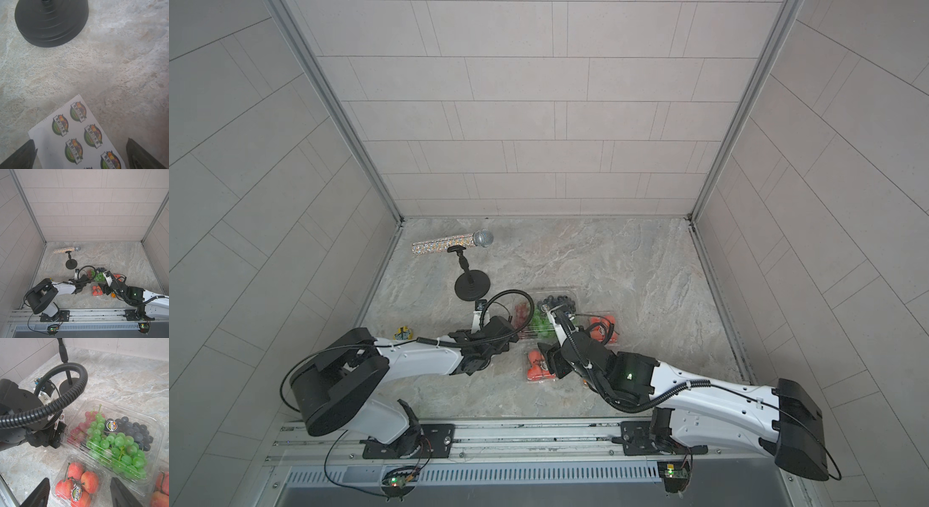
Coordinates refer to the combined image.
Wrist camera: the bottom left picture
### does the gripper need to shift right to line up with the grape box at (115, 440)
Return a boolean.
true

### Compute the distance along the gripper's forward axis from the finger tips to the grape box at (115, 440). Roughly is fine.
4 in

